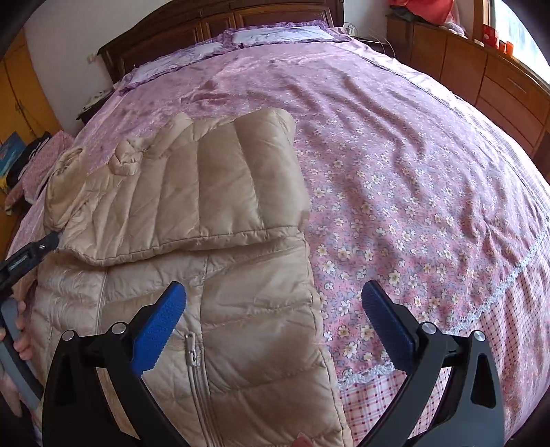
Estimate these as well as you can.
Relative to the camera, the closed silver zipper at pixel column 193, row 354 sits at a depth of 12 cm.
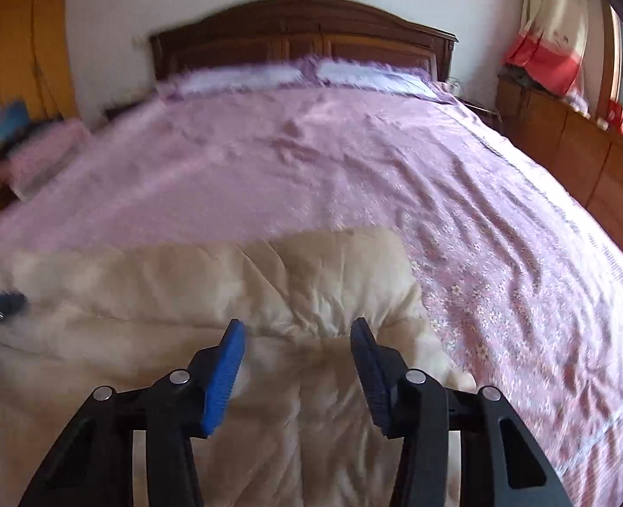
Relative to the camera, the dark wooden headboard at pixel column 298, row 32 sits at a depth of 124 cm.
